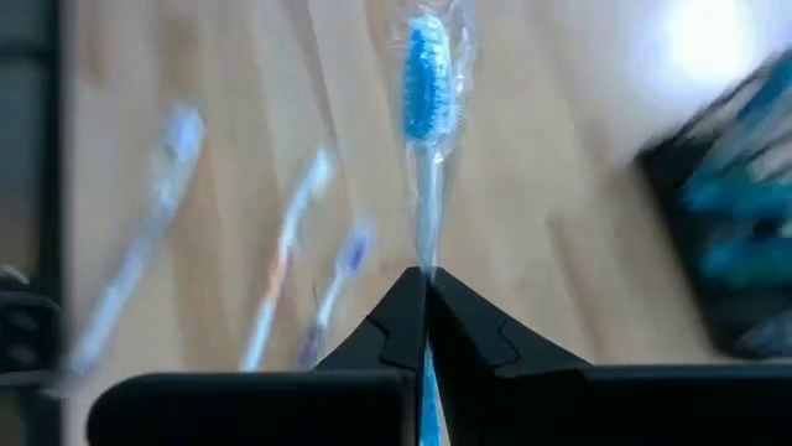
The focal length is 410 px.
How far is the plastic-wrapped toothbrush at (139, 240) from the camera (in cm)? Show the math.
Actual size ~ 19.0 cm
Endpoints: (79, 379), (196, 110)
Apparent size = sqrt((196 - 79)**2 + (379 - 110)**2) = 293 px
Depth = focal length * actual size / apparent size = 410 * 19.0 / 293 = 26.6 cm
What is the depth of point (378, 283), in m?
0.27
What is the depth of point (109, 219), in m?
0.27
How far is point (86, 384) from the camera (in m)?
0.24
